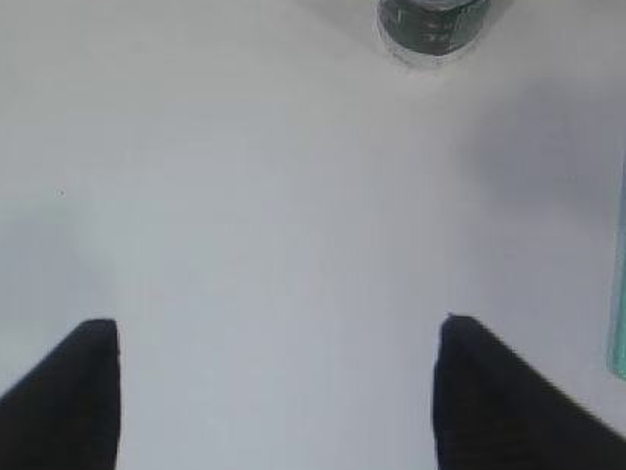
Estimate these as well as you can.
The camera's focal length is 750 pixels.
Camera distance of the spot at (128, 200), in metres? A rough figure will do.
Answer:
0.44 metres.
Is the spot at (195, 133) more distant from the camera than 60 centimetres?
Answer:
No.
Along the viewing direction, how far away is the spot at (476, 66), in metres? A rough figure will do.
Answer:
0.44 metres.
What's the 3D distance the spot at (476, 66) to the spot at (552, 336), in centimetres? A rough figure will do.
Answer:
16 centimetres.
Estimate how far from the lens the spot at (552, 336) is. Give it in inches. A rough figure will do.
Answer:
16 inches.
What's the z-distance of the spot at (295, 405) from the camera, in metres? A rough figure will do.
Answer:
0.41 metres.
